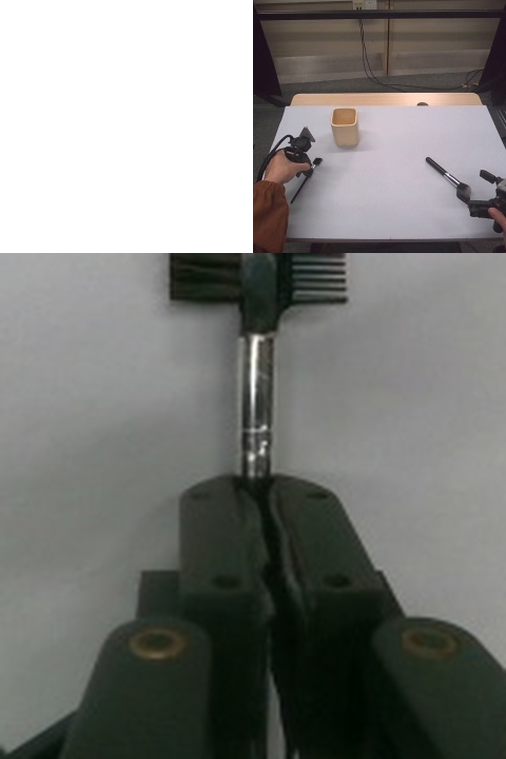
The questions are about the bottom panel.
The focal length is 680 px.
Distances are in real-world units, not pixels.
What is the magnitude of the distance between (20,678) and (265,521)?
0.163 ft

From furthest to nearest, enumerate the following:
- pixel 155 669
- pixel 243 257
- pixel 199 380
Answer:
pixel 199 380 > pixel 243 257 > pixel 155 669

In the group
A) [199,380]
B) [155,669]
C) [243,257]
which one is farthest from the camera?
[199,380]

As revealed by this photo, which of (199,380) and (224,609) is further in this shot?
(199,380)

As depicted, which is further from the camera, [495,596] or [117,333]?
[495,596]

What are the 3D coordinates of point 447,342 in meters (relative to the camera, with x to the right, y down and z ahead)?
(0.031, -0.026, 0.111)

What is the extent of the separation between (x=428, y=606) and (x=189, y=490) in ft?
0.158

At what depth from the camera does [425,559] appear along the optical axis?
0.118m

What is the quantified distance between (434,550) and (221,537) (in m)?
0.051

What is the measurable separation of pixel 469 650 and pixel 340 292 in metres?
0.057

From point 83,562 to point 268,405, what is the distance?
38 mm

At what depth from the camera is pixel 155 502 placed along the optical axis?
10.7 centimetres

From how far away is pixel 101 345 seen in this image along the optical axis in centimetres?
10.0

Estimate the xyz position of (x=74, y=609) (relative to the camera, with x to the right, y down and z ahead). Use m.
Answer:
(-0.029, 0.017, 0.108)

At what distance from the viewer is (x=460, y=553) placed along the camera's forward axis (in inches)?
4.67

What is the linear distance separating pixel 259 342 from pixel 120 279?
2.5cm

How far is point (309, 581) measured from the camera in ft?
0.238

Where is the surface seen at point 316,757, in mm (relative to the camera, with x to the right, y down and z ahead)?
(7, 29, 79)

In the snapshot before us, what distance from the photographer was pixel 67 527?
0.105 meters

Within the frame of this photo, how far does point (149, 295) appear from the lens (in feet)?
0.329

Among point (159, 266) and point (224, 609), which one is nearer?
point (224, 609)

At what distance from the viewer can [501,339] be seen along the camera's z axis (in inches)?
4.42

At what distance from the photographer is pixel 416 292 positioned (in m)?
0.108
